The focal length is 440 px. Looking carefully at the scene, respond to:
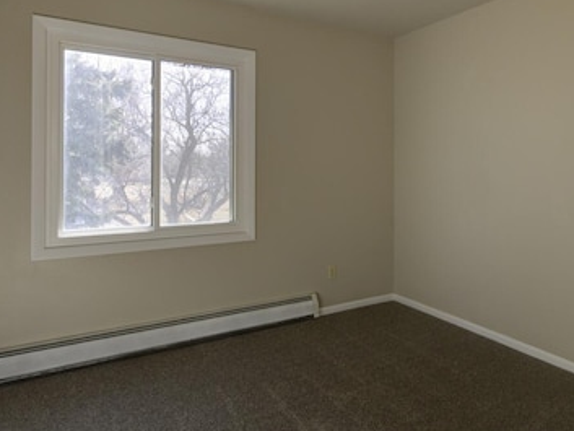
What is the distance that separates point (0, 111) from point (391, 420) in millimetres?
2919

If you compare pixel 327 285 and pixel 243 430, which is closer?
pixel 243 430

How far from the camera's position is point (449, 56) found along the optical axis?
3.48 metres

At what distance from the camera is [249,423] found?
97.7 inches

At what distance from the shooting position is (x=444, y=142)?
3.63 m

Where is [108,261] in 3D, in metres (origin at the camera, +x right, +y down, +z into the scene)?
(-1.18, 0.29, 3.38)

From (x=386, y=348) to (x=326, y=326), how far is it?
0.66 metres

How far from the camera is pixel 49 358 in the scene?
321 cm

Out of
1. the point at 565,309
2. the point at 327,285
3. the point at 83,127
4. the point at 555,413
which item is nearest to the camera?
the point at 555,413

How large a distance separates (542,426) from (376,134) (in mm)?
2778

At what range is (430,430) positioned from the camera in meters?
2.25

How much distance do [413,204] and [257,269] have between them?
154cm

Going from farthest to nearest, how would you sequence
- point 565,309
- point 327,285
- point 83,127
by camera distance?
point 327,285 → point 83,127 → point 565,309

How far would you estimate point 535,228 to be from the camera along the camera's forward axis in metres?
2.87

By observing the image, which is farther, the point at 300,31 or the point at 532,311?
the point at 300,31

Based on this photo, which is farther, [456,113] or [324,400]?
[456,113]

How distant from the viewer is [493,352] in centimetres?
308

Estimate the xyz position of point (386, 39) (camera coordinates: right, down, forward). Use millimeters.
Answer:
(988, -1748, 4114)

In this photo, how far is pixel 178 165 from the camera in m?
3.56

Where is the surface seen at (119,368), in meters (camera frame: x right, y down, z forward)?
(-1.03, 0.96, 3.25)

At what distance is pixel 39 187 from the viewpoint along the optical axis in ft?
10.3

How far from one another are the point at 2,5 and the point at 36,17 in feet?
0.56

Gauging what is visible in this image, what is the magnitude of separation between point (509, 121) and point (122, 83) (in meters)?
2.81
